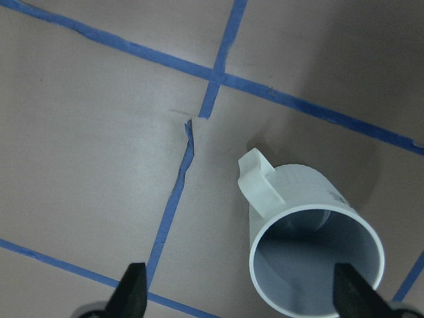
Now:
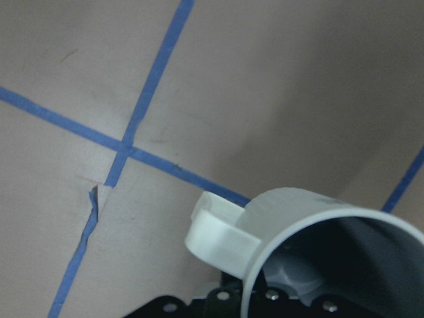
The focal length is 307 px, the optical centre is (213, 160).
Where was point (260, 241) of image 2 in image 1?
moved
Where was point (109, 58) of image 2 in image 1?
out of view
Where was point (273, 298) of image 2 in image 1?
on the gripper
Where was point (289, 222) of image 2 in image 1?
moved
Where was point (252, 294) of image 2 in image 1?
on the gripper
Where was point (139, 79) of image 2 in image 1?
out of view
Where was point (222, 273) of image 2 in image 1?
on the gripper
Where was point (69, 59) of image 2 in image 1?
out of view
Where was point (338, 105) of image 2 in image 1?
out of view
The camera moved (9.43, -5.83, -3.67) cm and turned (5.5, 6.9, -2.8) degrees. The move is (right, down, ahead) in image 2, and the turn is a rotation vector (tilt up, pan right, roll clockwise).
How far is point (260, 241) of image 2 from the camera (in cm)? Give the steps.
In image 1: it moved, so can't triangulate
Depth by eye ≈ 13.3 cm
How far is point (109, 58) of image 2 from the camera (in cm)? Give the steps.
In image 1: out of view, so can't triangulate
Depth by eye ≈ 27.5 cm
